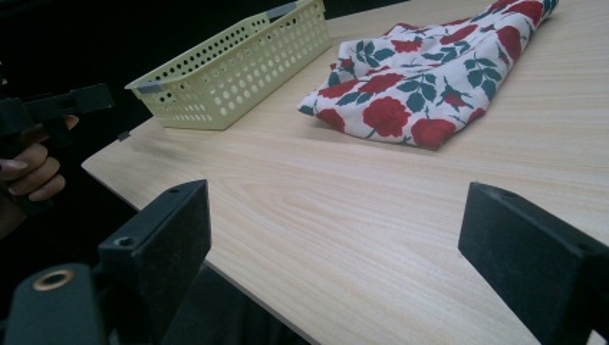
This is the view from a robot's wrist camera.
Is the can at [314, 229] more distant from the camera than 800 mm? True or false? -> I can't find the can in this picture.
Find the empty pale yellow basket. Give the pixel, then the depth in millimetres. -> [230, 61], 404 mm
